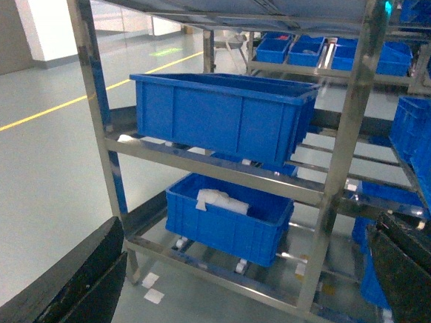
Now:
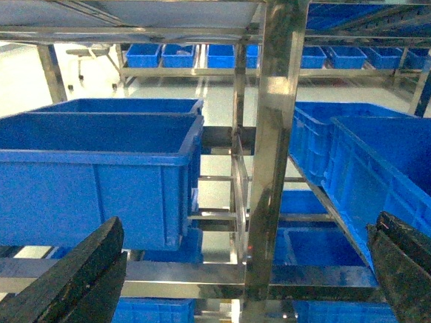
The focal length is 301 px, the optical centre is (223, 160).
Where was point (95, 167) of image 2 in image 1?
[242, 99]
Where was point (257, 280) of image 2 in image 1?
[333, 189]
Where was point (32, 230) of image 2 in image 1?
[195, 136]
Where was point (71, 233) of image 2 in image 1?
[217, 141]
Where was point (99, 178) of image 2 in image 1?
[243, 107]
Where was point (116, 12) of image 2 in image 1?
[277, 4]
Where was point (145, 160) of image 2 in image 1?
[275, 97]
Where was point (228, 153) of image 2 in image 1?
[333, 136]
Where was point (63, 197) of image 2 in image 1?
[219, 116]
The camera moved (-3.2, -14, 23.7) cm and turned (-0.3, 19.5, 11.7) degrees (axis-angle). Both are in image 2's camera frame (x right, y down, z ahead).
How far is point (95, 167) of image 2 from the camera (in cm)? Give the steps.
Same point in image 1: (242, 99)
Lens distortion: small
Without the rotation = (242, 99) rotated by (0.3, -19.5, -11.7) degrees = (124, 103)
Parallax in y = 103 − 167 = -64 px
Pixels from centre = 103 − 160 = -57 px
Depth = (focal length × move down − pixels from centre × move ahead) / parallax = (301 × (-14) − (-57) × 23.7) / (-64) = (-4214 − (-1350.9)) / (-64) = -2863.1 / (-64) = 44.7 cm
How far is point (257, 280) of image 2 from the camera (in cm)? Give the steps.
Same point in image 1: (333, 189)
Lens distortion: small
Without the rotation = (333, 189) rotated by (0.3, -19.5, -11.7) degrees = (230, 174)
Parallax in y = 174 − 280 = -106 px
Pixels from centre = 174 − 160 = 14 px
Depth = (focal length × move down − pixels from centre × move ahead) / parallax = (301 × (-14) − 14 × 23.7) / (-106) = (-4214 − 331.8) / (-106) = -4545.8 / (-106) = 42.9 cm
